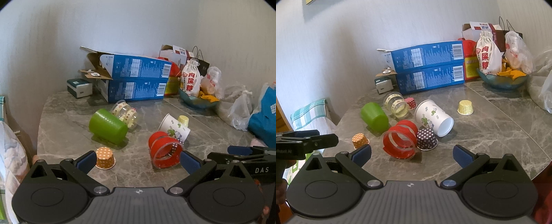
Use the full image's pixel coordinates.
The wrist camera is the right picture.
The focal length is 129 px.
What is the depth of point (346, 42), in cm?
64.0
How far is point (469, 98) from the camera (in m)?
0.436
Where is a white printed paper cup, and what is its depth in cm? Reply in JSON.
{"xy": [434, 117], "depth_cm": 28.7}
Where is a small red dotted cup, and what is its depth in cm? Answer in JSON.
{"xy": [410, 102], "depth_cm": 44.6}
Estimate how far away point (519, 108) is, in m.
0.310
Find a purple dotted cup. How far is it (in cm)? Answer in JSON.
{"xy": [427, 139], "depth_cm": 26.7}
